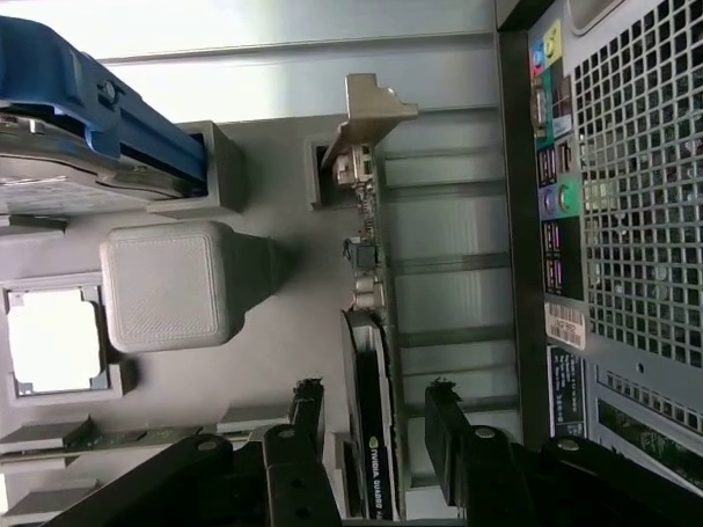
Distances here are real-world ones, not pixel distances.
straight-line distance point (202, 11) to point (528, 59) - 6.8 inches.
farther one between point (382, 509) and point (475, 444) - Point (382, 509).
point (528, 59) z-depth - 9.0 inches.
range to point (156, 9) - 9.5 inches.
point (111, 39) observed depth - 9.5 inches.
point (50, 265) depth estimate - 9.4 inches.
point (202, 11) depth - 9.5 inches.
direct distance point (382, 509)–point (50, 265) - 8.1 inches.
